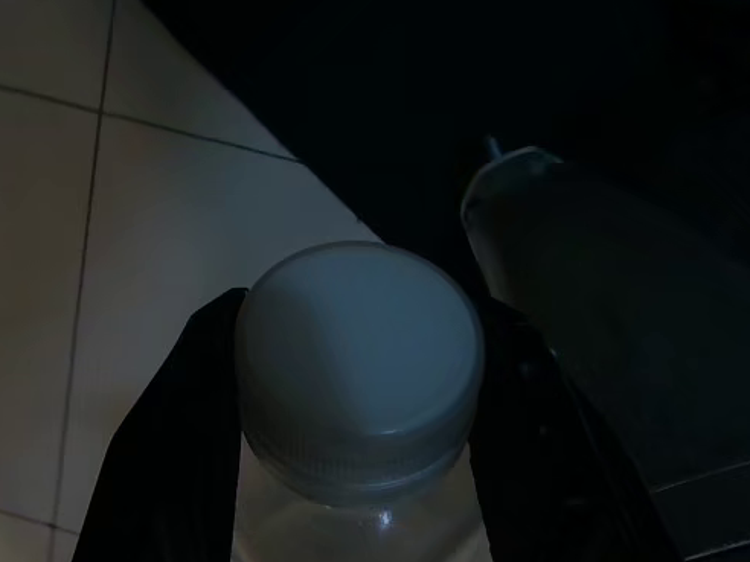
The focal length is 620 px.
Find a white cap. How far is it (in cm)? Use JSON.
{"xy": [360, 341], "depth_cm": 8.3}
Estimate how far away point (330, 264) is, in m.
0.094
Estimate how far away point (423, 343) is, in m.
0.083
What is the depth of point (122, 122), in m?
0.465
